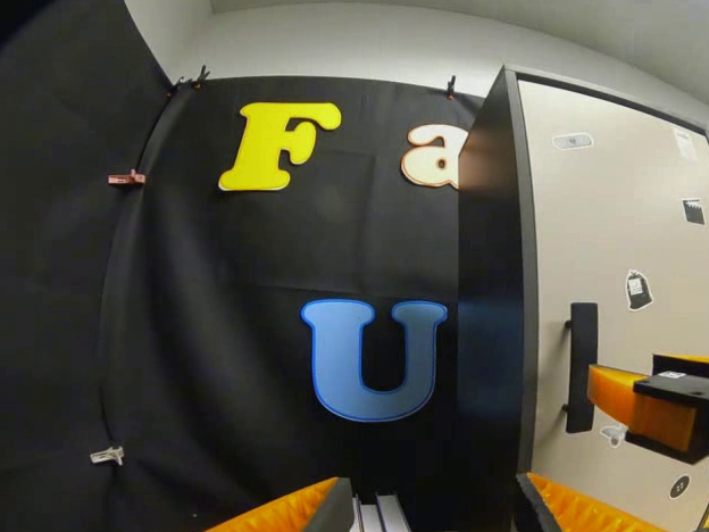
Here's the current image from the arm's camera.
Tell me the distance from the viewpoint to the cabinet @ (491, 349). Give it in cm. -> ~45.1 centimetres
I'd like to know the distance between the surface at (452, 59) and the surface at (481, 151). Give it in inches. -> ~34.8 inches
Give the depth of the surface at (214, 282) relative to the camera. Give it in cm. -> ~80.8 centimetres
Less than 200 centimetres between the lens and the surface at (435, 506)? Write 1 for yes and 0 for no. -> 1
